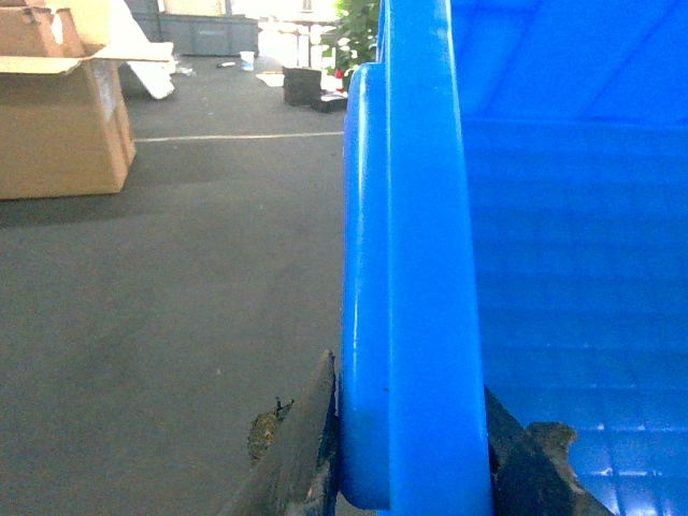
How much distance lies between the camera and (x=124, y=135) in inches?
38.76

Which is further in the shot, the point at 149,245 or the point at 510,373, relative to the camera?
the point at 149,245

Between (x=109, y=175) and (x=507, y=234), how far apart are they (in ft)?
2.859

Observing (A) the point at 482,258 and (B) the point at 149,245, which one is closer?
(A) the point at 482,258

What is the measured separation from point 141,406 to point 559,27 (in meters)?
0.482

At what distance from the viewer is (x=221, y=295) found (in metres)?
0.636

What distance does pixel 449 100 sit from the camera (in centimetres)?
8.9

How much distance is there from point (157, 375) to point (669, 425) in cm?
47.3

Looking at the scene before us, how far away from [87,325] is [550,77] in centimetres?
58.7

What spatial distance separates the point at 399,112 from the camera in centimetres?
8.6

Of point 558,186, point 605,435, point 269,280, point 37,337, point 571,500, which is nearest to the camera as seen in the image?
point 571,500

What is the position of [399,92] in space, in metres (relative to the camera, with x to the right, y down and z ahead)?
(0.009, -0.036, 0.088)

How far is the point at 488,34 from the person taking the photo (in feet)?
0.720

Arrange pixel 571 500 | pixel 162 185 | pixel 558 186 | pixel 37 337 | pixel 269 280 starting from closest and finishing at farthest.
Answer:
1. pixel 571 500
2. pixel 558 186
3. pixel 37 337
4. pixel 269 280
5. pixel 162 185

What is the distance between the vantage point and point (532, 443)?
0.076 meters

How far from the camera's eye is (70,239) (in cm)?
73.3

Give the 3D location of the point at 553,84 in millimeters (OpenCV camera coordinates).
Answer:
(117, -108, 254)

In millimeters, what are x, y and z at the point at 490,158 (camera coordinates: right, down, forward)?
(89, -71, 281)

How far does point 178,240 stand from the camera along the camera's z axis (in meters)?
0.766

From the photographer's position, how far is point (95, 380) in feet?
1.581

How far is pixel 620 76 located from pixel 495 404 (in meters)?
0.247

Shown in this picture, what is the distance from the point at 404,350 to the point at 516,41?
0.709 feet

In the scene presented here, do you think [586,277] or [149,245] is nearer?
[586,277]
